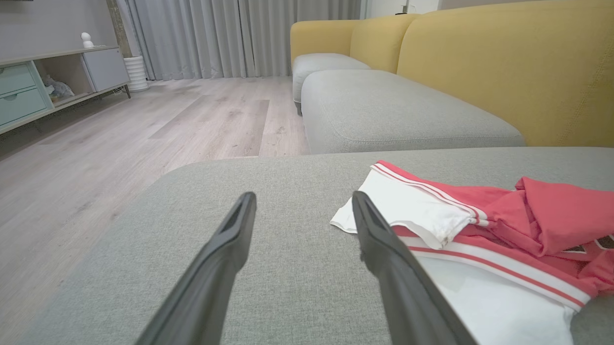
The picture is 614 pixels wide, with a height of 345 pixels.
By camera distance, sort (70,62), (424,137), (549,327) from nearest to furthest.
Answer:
(549,327), (424,137), (70,62)

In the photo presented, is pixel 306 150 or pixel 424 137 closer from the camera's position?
pixel 424 137

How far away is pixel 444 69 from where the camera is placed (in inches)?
42.86

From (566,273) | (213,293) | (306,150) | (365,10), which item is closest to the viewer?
(213,293)

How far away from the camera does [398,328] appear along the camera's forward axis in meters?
0.061

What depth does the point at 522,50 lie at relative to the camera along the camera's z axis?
718 mm

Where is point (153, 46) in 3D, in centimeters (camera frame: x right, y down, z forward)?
(-206.9, -171.1, 320.2)

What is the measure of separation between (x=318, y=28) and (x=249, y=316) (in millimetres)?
2970

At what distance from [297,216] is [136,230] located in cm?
20.5

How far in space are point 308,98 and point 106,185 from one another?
1.022 meters

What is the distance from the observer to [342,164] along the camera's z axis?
420 mm

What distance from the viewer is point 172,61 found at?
10.890 feet

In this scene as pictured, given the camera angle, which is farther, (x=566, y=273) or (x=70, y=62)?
(x=70, y=62)

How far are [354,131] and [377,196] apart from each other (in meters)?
0.380

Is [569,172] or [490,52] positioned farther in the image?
[490,52]

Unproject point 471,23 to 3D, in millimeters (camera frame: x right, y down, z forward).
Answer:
(644, -584, 940)

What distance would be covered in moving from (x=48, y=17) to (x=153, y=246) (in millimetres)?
2933

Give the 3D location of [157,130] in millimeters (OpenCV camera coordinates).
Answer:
(-1041, -294, 1650)

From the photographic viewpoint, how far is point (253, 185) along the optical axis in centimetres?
36.2

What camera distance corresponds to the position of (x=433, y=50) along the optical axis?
1.175m

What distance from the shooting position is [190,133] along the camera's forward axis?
1.596m

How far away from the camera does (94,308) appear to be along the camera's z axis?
0.205m

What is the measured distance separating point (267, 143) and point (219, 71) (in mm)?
2594
